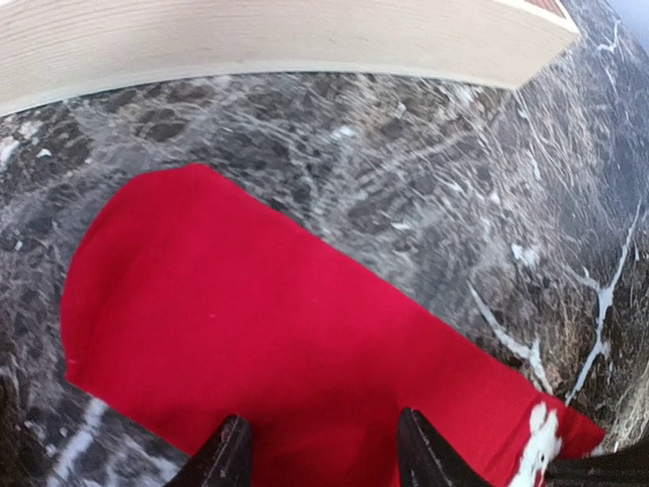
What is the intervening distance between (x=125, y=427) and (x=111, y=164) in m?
0.088

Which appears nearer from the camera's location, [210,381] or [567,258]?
[210,381]

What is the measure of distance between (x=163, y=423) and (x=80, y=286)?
5.1cm

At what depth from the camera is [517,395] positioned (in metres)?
0.117

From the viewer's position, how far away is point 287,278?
0.109 m

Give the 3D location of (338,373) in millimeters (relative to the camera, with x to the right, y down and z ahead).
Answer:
(7, 41, 106)

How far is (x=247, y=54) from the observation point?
4.41 inches

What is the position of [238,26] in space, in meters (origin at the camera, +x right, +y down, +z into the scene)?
(-0.026, -0.072, 0.098)

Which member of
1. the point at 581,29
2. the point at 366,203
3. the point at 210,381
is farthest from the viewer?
the point at 581,29

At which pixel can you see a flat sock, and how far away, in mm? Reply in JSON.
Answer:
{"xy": [254, 325], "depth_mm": 104}

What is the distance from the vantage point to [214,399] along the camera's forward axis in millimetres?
97

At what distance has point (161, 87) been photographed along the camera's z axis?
0.115 meters

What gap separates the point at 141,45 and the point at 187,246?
0.071 m

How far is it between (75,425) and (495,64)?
221mm

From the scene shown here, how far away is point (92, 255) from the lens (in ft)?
0.318

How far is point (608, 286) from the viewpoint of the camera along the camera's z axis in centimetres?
14.4

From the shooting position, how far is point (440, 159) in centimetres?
13.3
